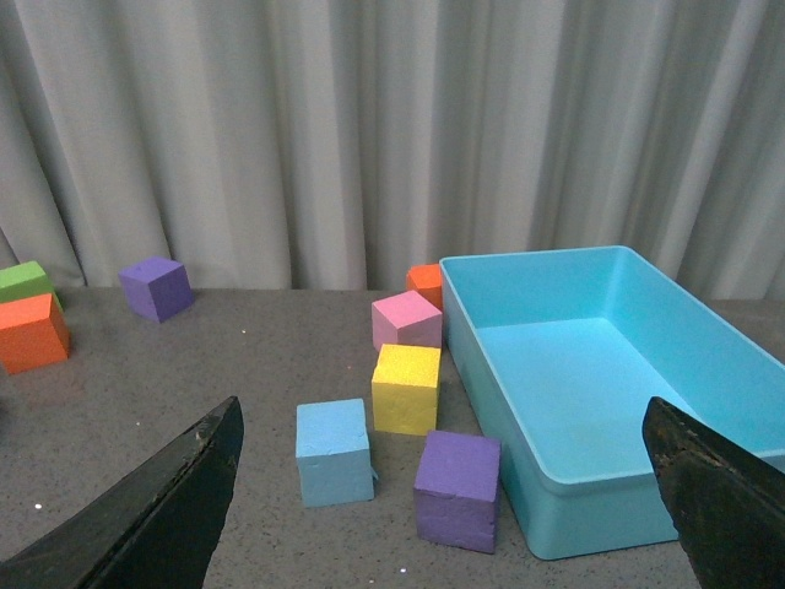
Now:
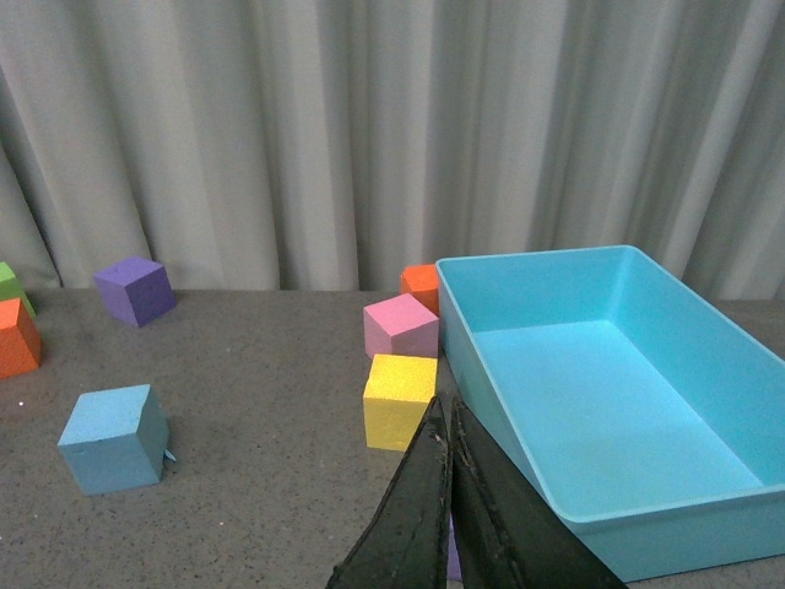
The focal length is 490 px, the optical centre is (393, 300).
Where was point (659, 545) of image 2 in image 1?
[641, 511]
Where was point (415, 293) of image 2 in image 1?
[420, 290]
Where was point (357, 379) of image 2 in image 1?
[365, 370]
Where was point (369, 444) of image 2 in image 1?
[377, 428]
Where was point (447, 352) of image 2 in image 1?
[450, 345]
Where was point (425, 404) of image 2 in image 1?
[428, 388]
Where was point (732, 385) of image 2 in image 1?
[717, 374]
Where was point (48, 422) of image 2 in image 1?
[78, 407]
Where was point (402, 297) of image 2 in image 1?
[408, 293]
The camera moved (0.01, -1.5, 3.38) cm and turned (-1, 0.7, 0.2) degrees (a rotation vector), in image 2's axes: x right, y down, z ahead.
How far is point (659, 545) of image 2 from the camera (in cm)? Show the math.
Match in image 1: (641, 511)
Lens distortion: small
Without the rotation = (641, 511) rotated by (1, -0.7, -0.2) degrees = (632, 499)
Disparity in y = 499 − 545 = -46 px
Pixels from centre = 499 − 300 = 199 px
Depth = (focal length × move down − pixels from centre × move ahead) / disparity = (490 × (-1.5) − 199 × 3.38) / (-46) = (-735 − 672.62) / (-46) = -1407.62 / (-46) = 30.6 cm
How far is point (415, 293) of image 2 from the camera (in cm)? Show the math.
Match in image 1: (420, 290)
Lens distortion: small
Without the rotation = (420, 290) rotated by (1, -0.7, -0.2) degrees = (414, 281)
Disparity in y = 281 − 293 = -12 px
Pixels from centre = 281 − 300 = -19 px
Depth = (focal length × move down − pixels from centre × move ahead) / disparity = (490 × (-1.5) − (-19) × 3.38) / (-12) = (-735 − (-64.22)) / (-12) = -670.78 / (-12) = 55.9 cm
